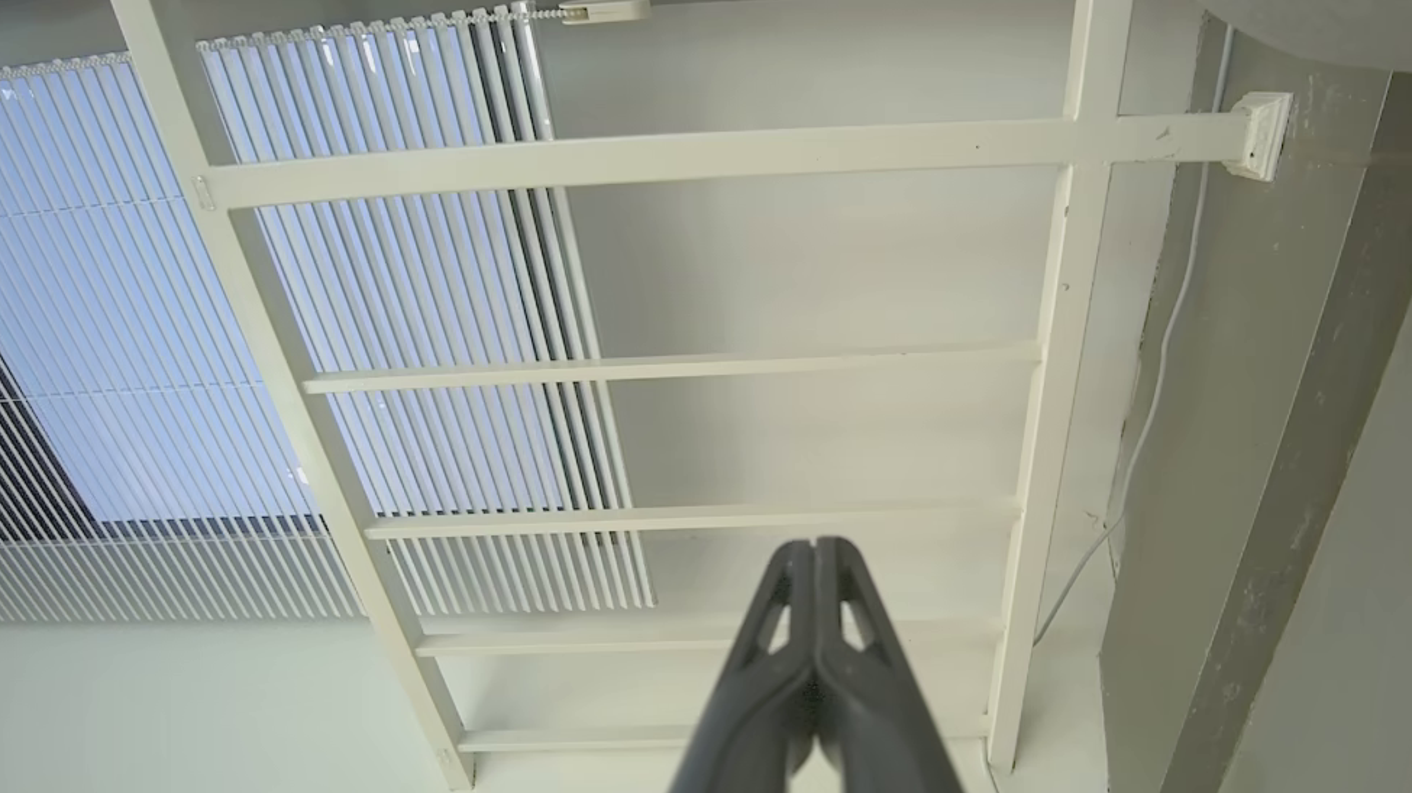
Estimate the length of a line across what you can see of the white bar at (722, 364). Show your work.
True size ≈ 83.0 cm
Endpoints: (303, 383), (1041, 350)
Size in pixels = √((1041 - 303)² + (383 - 350)²) = 739 px
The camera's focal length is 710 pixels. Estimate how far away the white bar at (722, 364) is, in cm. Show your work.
Distance = focal length · true size / size in pixels = 710 · 83.0 / 739 = 79.7 cm
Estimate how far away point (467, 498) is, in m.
1.056
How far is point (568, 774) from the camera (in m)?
1.156
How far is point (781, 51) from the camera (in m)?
0.831
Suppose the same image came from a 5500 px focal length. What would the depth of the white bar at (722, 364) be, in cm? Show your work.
Distance = focal length · true size / size in pixels = 5500 · 83.0 / 739 = 617.7 cm
